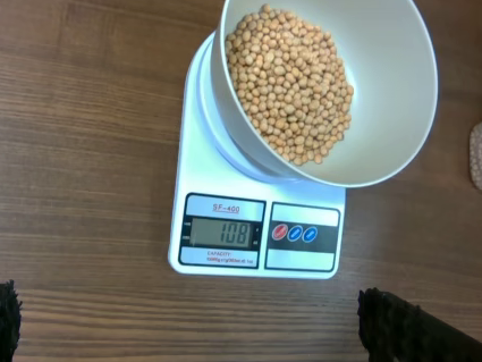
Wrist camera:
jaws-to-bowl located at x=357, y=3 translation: Right 12 centimetres / up 7 centimetres / forward 24 centimetres
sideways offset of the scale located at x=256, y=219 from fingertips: Right 5 centimetres
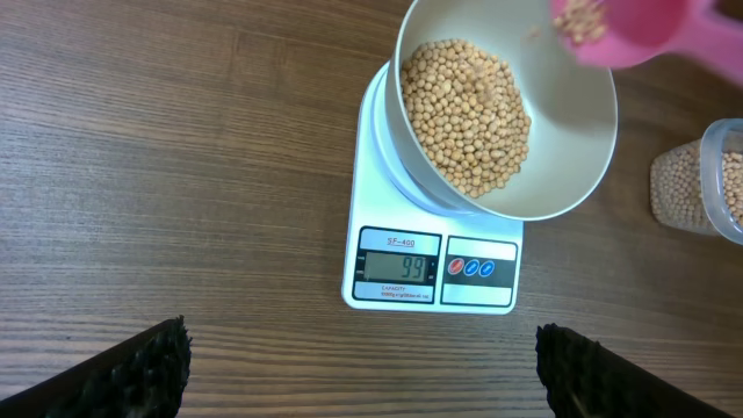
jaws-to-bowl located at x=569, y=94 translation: Right 15 centimetres / up 3 centimetres / forward 23 centimetres
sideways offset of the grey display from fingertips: Right 2 centimetres
